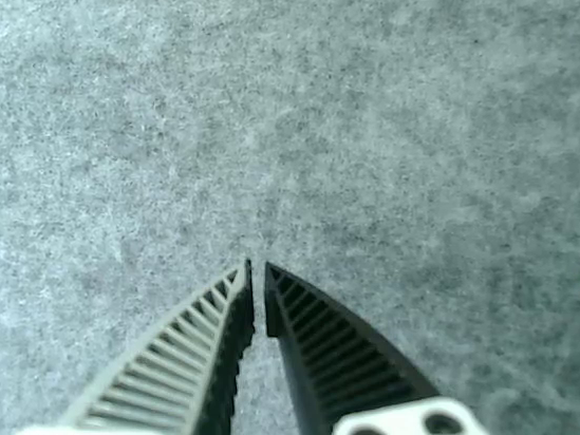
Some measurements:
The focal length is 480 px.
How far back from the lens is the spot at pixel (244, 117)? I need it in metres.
It's 0.163m away.
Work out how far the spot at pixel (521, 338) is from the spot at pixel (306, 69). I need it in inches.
About 4.3in apart.
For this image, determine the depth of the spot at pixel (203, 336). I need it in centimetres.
About 10.2cm from the camera.
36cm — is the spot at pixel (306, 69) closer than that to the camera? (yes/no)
yes
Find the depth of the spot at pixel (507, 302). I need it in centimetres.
About 14.1cm.
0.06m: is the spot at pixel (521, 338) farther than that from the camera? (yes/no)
yes
